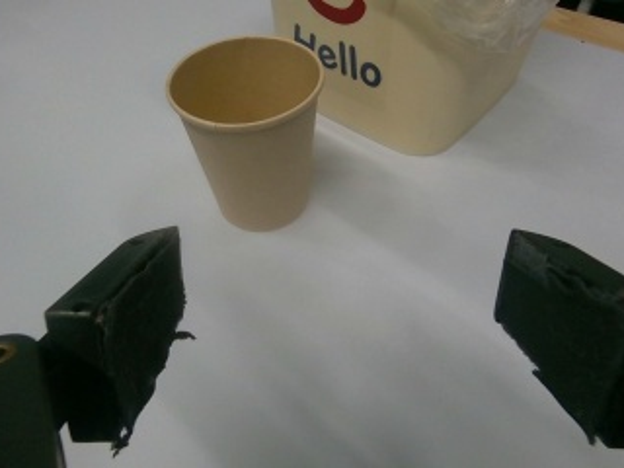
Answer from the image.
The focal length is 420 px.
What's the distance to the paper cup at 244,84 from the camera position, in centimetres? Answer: 23.0 centimetres.
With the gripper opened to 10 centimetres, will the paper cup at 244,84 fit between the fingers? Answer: Yes.
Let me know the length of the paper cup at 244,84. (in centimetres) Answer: 9.5 centimetres.
